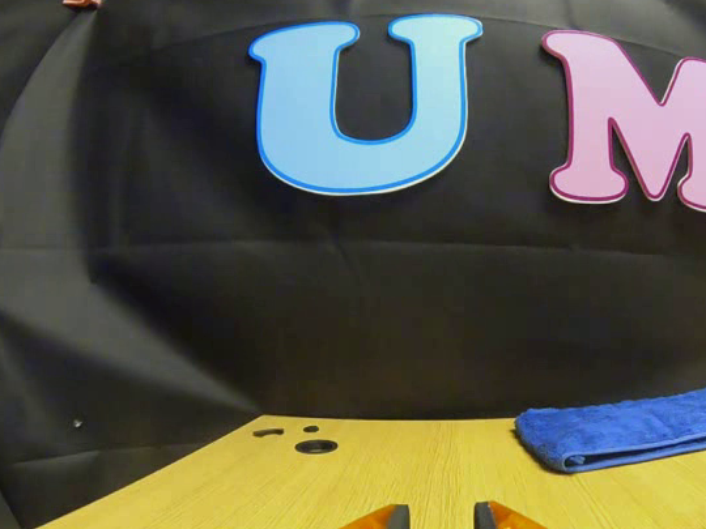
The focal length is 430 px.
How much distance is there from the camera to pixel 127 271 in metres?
0.619

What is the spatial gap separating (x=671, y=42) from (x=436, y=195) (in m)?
0.541

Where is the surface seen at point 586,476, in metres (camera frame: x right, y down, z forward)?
(0.237, 0.251, 0.335)

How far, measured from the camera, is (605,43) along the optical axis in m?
0.493

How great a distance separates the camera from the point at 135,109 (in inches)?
23.97

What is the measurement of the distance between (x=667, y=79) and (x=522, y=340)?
0.554 metres

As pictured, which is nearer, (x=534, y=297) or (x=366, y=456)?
(x=366, y=456)

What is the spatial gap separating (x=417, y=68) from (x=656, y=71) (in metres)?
0.390

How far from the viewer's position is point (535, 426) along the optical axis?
1.604 feet

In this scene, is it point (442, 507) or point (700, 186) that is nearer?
point (442, 507)

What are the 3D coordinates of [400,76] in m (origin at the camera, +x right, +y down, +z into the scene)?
(0.054, -0.312, 0.552)

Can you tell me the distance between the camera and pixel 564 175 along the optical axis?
1.732 ft

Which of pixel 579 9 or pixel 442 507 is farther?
pixel 579 9

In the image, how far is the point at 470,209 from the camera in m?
0.557

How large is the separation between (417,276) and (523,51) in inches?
16.71

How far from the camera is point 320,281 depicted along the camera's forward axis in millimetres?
599

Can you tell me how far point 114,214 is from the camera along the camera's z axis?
24.31 inches

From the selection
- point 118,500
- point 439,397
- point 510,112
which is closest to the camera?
point 118,500

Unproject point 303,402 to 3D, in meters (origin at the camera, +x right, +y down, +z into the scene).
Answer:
(-0.086, 0.249, 0.640)

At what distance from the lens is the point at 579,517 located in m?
0.251

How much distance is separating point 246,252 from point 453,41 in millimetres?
468

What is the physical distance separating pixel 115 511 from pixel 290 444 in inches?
11.16

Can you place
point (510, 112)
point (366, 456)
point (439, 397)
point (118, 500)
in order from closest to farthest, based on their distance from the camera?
point (118, 500) → point (366, 456) → point (510, 112) → point (439, 397)
